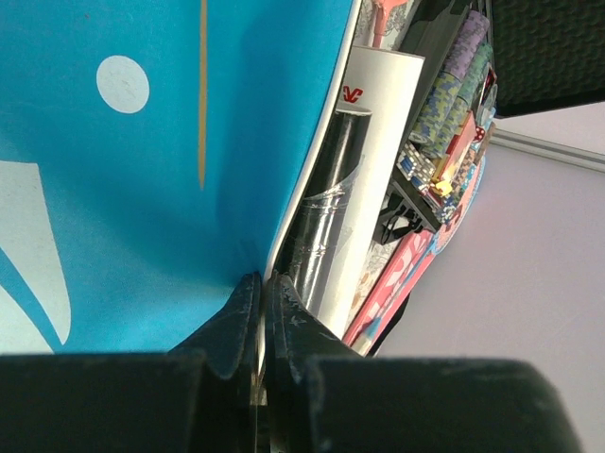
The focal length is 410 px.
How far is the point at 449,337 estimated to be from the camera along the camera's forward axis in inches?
36.19

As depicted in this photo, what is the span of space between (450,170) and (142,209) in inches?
17.34

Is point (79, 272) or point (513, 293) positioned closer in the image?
point (79, 272)

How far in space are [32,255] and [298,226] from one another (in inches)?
8.02

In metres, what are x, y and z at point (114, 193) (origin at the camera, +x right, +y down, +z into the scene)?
(-0.069, -0.012, 0.145)

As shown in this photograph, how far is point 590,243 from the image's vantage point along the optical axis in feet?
2.814

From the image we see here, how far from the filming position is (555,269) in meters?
0.872

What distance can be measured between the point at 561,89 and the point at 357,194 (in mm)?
437

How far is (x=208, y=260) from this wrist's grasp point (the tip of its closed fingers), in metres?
0.026

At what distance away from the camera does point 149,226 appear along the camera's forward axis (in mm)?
152

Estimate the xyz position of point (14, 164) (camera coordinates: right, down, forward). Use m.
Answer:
(-0.096, -0.021, 0.128)

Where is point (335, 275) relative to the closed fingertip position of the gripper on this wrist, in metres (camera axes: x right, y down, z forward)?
(0.043, 0.026, 0.245)

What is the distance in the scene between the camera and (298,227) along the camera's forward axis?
32.2 cm

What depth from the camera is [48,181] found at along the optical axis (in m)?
0.135

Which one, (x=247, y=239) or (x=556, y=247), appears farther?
(x=556, y=247)

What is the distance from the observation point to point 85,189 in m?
0.140

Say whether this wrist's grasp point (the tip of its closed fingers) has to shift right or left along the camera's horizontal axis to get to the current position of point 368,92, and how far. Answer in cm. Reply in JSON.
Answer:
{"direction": "right", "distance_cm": 6.5}

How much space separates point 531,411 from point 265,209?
0.377ft

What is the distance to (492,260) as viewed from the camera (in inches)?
36.46

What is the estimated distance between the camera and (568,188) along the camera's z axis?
0.899 meters

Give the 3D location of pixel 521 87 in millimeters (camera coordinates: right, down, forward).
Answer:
(314, -201, 608)

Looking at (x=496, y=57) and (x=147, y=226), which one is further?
(x=496, y=57)

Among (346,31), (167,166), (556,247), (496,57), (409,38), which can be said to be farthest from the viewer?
(556,247)

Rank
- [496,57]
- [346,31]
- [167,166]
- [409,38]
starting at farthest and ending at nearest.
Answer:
[496,57] > [409,38] > [167,166] > [346,31]

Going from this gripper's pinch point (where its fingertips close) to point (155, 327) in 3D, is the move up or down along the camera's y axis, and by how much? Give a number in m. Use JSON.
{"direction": "down", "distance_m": 0.022}

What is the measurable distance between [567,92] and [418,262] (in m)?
0.360
